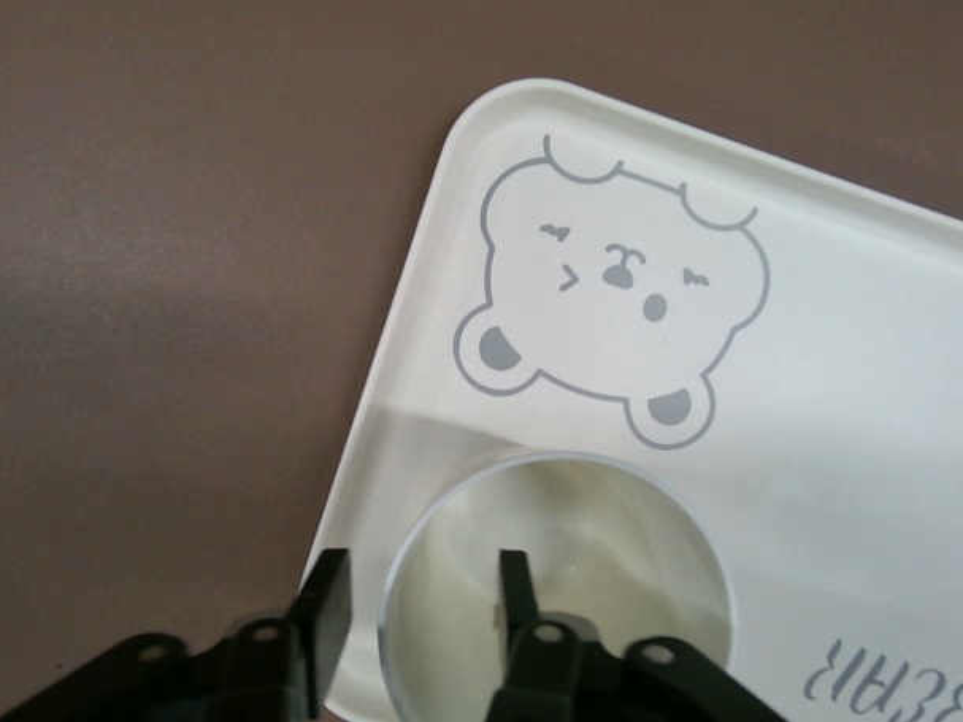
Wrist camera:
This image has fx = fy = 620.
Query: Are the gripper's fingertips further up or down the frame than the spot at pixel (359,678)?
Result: up
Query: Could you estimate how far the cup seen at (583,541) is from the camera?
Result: ~0.202 m
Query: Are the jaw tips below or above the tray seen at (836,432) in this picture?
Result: below
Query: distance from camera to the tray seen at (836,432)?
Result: ~0.215 m
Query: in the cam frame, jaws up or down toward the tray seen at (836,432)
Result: up
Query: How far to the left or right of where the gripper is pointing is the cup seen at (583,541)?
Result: right: 0.051 m
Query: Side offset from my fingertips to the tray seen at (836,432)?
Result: right: 0.143 m
